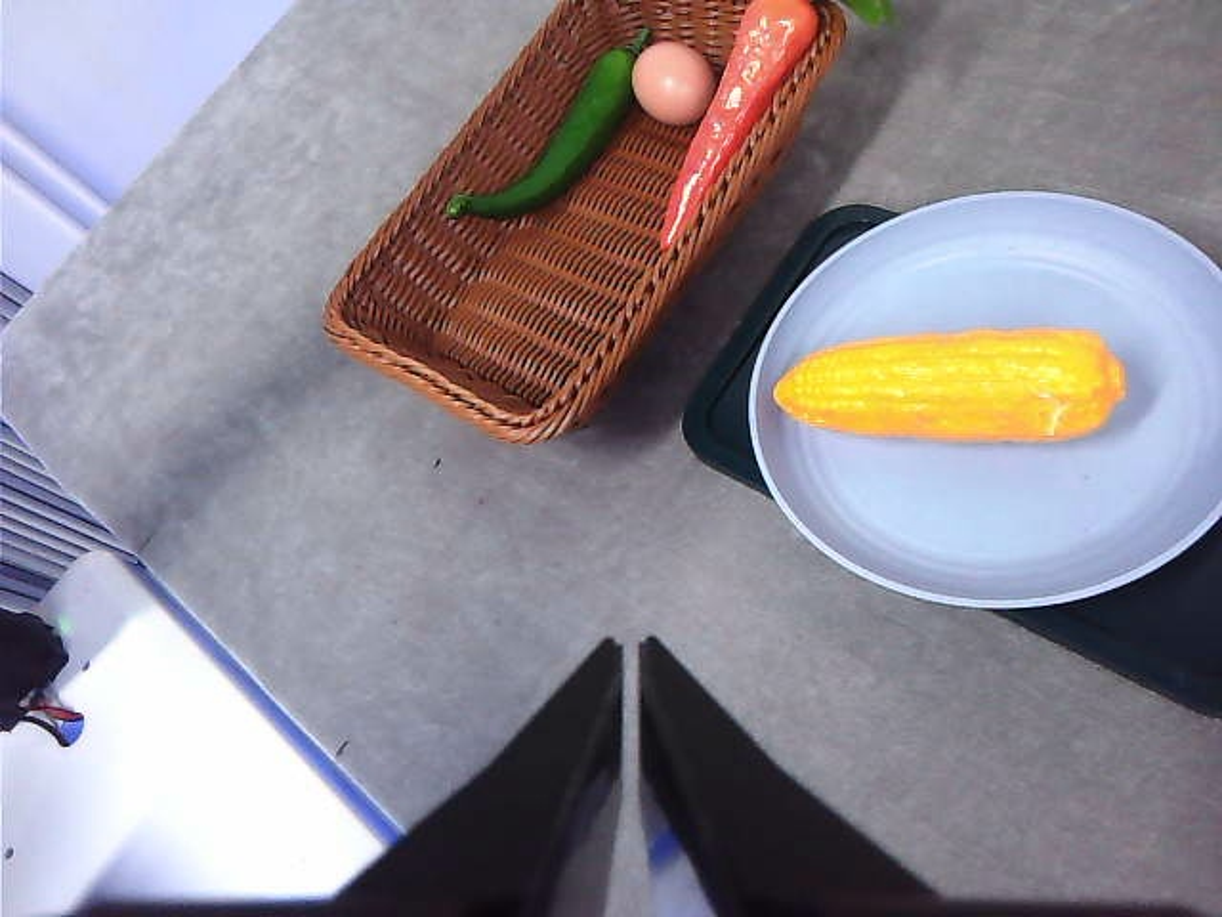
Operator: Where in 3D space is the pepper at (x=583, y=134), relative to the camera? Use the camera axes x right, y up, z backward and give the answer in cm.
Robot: (-2.6, 19.3, -51.7)
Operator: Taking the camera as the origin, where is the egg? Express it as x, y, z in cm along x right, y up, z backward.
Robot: (2.7, 21.6, -49.1)
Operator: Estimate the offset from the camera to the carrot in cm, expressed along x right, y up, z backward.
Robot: (7.6, 21.4, -43.3)
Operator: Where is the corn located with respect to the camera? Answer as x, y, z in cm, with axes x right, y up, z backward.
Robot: (15.5, 2.8, -32.8)
